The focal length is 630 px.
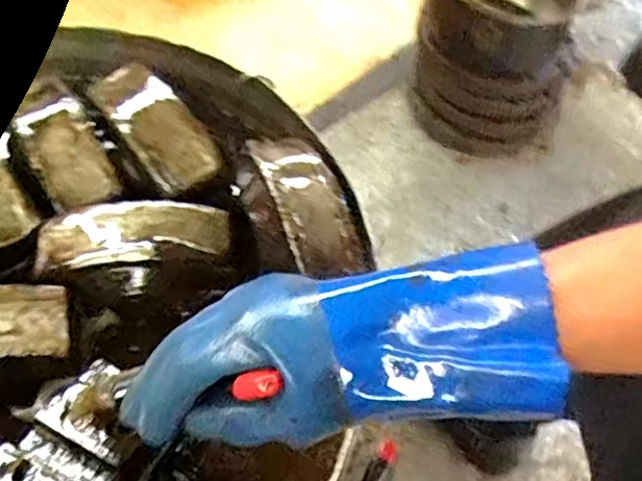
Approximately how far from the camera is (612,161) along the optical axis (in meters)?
1.184

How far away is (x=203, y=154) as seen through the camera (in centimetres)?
57.9

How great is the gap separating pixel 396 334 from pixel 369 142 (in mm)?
822

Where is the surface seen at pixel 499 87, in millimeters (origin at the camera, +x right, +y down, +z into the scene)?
(298, -254, 1046)

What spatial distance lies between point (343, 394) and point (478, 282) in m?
0.087

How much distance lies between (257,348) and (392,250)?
2.347 feet

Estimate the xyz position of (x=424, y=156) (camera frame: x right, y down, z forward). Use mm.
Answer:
(186, -150, 1124)

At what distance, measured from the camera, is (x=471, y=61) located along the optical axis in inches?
39.95

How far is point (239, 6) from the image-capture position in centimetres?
147.3

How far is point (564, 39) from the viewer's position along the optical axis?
3.396 ft

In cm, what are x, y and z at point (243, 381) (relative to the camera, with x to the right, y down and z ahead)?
(-3.8, 6.9, 30.6)

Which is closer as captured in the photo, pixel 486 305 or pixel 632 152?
pixel 486 305

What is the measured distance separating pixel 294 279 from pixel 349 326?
6.3cm

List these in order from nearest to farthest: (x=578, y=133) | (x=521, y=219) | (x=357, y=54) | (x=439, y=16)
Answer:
(x=439, y=16) < (x=521, y=219) < (x=578, y=133) < (x=357, y=54)

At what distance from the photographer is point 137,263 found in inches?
20.19

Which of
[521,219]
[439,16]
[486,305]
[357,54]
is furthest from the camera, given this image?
[357,54]

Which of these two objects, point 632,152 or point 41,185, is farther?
point 632,152

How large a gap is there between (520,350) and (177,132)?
1.288ft

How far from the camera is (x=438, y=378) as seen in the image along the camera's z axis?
305 millimetres

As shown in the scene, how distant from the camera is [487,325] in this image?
307 mm

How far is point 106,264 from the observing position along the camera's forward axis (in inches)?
20.11

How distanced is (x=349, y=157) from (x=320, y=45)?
445mm

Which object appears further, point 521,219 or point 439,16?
point 521,219
